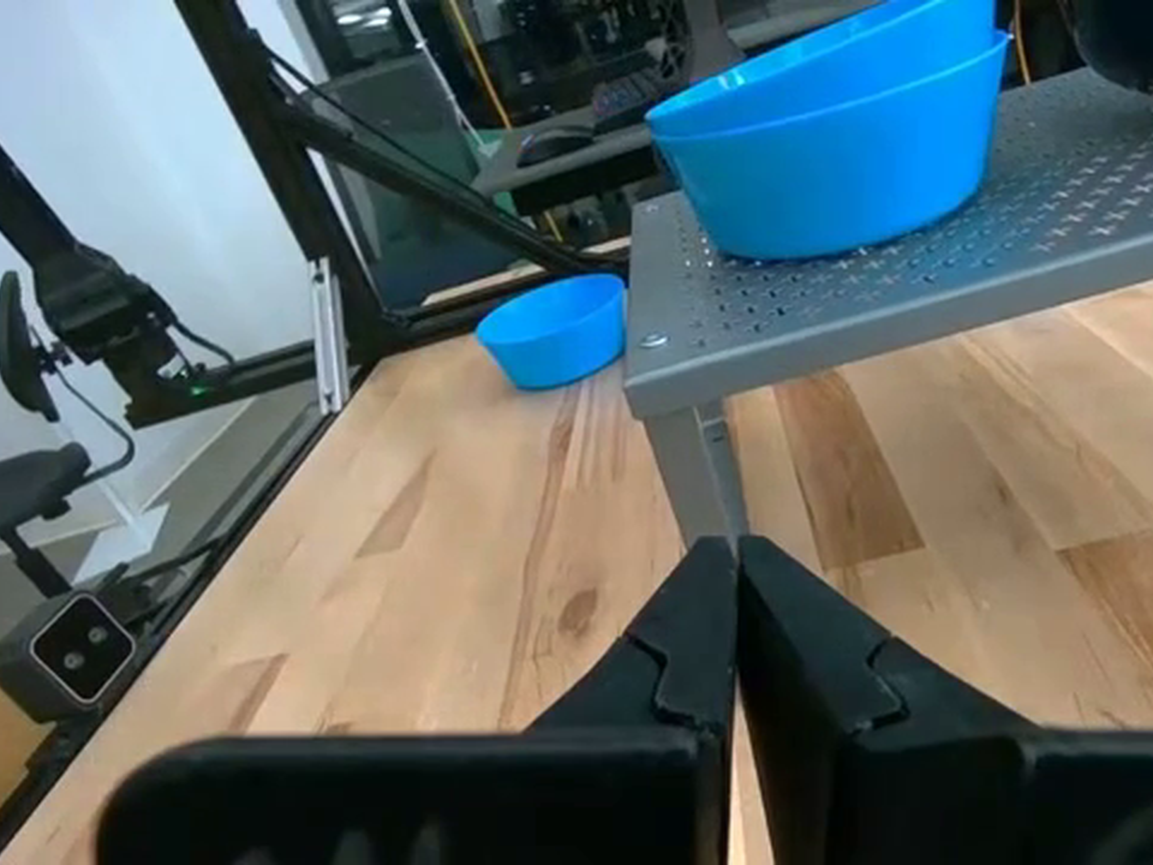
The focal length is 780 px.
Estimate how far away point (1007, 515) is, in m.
0.33
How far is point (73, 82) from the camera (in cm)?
222.5
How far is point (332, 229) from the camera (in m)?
0.71
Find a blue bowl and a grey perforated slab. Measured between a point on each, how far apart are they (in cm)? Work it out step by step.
Blue bowl: at (825, 181), depth ≈ 23.2 cm
Grey perforated slab: at (1127, 195), depth ≈ 22.9 cm
Difference in the image plane ≈ 8.9 cm
Depth difference = 23.2 - 22.9 = 0.3 cm
Distance = √(difference in the image plane² + depth difference²) = √(8.9² + 0.3²) = 8.9 cm
